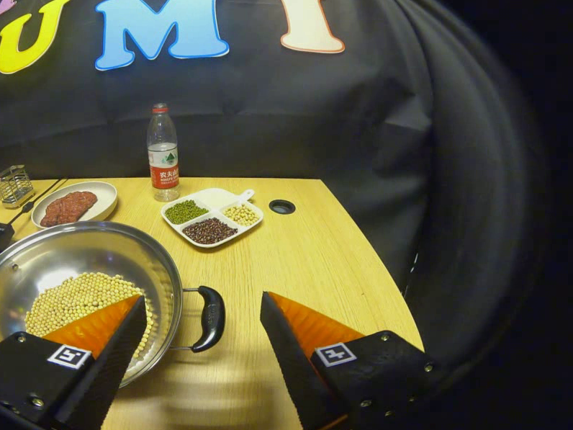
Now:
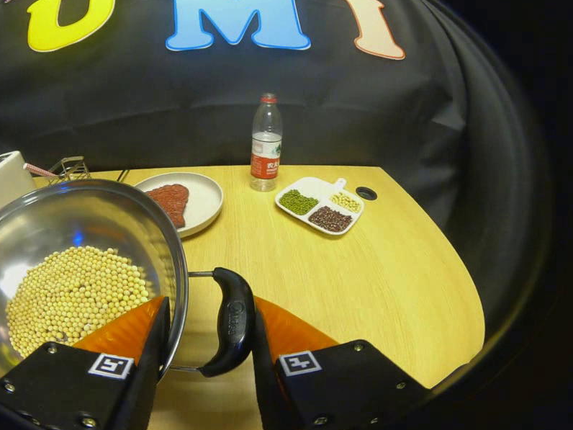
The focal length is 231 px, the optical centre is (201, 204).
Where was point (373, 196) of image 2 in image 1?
[291, 210]
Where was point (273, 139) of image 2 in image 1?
[166, 148]
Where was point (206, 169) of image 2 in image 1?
[126, 180]
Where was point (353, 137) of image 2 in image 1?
[282, 145]
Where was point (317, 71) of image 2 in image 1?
[237, 76]
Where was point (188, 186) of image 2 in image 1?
[97, 193]
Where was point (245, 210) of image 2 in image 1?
[134, 219]
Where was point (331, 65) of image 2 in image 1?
[252, 68]
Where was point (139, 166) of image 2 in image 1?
[75, 176]
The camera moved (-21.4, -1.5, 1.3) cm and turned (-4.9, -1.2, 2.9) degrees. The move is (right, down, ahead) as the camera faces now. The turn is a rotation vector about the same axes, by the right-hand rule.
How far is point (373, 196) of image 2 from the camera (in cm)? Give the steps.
Same point in image 1: (291, 210)
Lens distortion: too large to triangulate
Estimated depth: about 43.5 cm
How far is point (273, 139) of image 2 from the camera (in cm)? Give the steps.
Same point in image 1: (166, 148)
Lens distortion: too large to triangulate
Estimated depth: about 42.1 cm
